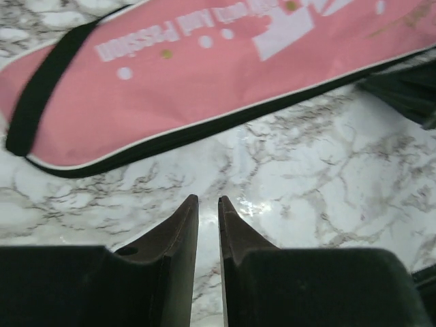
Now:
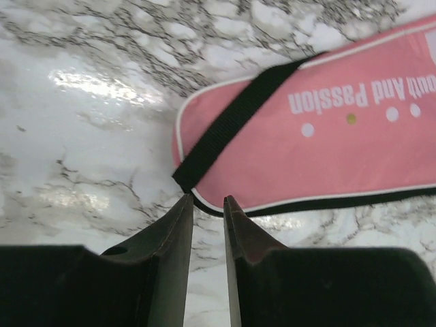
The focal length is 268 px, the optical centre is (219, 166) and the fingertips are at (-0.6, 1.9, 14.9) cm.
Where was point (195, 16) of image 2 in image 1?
[20, 18]
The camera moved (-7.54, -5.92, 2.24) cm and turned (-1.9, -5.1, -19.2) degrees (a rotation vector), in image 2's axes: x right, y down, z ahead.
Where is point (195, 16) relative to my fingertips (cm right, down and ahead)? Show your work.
Same point in image 1: (20, 18)
Lens distortion: small
With the camera's turn undone = (20, 18) rotated by (1.9, 5.1, 19.2) degrees = (108, -38)
Shift in x = 108 - 195 = -87 px
Pixels from centre = 108 - 219 = -111 px
Depth = (focal length * move right - pixels from centre * move ahead) / shift = (268 * (-7.54) - (-111) * 2.24) / (-87) = (-2020.72 - (-248.64)) / (-87) = -1772.08 / (-87) = 20.4 cm
Right of the camera ≈ -1.9 cm
Down from the camera ≈ -11.6 cm
From the fingertips = (right, down, depth) - fingertips = (-1.9, -11.6, 20.4) - (-0.6, 1.9, 14.9) = (-1.3, -13.5, 5.5) cm
Is that point where the fingertips would close? no
